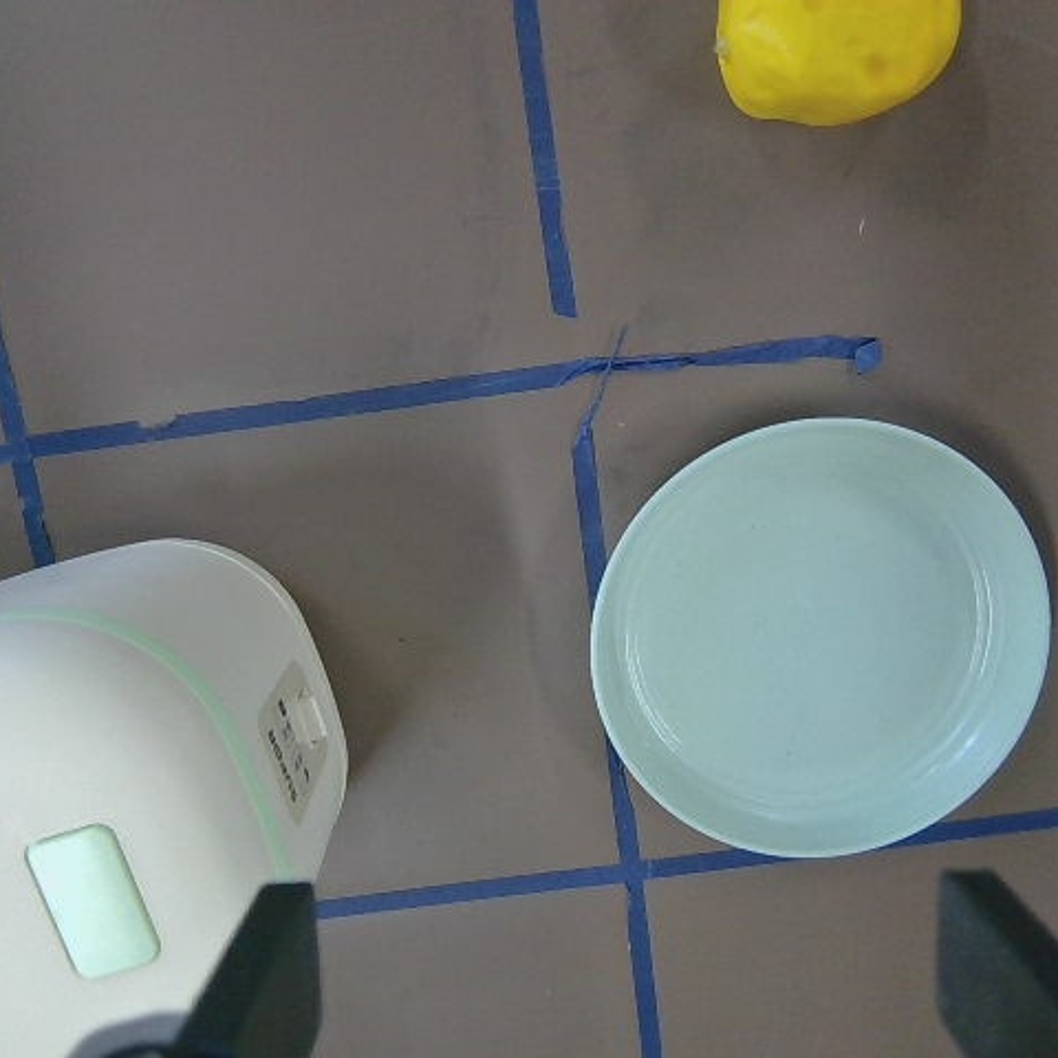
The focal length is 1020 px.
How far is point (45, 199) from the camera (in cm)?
42.3
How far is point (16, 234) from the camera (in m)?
0.426
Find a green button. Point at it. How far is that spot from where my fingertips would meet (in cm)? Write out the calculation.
Where the fingertips would meet: pixel (622, 905), depth: about 16.0 cm
Green button: pixel (82, 871), depth: about 28.5 cm
Forward = object depth - fingertip depth = 28.5 - 16.0 = 12.5 cm
Right of the fingertips: about -14.3 cm
Down from the fingertips: about 3.8 cm
Distance = sqrt(forward^2 + right^2 + down^2) = sqrt(12.5^2 + (-14.3)^2 + 3.8^2) = 19.4 cm
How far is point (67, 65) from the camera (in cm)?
41.2
